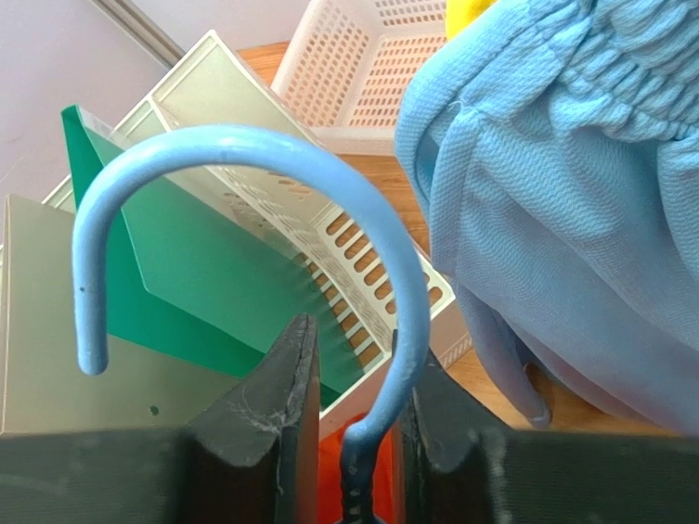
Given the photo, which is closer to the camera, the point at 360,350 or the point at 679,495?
the point at 679,495

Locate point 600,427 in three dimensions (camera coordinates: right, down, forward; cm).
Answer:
(20.7, 13.6, 48.5)

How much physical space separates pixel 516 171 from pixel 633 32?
1.58 inches

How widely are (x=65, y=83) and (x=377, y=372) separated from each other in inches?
27.69

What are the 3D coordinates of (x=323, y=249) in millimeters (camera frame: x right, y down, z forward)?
(-29, -15, 688)

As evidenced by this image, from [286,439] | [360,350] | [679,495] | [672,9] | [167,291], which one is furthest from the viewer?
[360,350]

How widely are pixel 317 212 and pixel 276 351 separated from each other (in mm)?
616

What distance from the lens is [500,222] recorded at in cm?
17.9

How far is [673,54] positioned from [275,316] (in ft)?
1.331

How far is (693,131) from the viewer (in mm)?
134

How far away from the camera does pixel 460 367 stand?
0.575m

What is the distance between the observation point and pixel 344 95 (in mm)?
807

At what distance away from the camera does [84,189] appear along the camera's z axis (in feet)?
1.473

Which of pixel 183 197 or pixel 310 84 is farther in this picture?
pixel 310 84

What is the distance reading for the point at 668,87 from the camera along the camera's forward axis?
0.129 meters

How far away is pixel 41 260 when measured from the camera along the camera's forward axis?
501 mm

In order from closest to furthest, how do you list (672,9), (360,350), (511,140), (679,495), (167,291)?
(679,495)
(672,9)
(511,140)
(167,291)
(360,350)

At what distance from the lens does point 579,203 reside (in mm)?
151

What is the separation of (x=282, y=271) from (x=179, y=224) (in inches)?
6.66

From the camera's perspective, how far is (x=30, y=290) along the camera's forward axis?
0.472 metres

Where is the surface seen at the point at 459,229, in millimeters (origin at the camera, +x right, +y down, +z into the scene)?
(35, -10, 189)

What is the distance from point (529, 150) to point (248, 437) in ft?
0.336
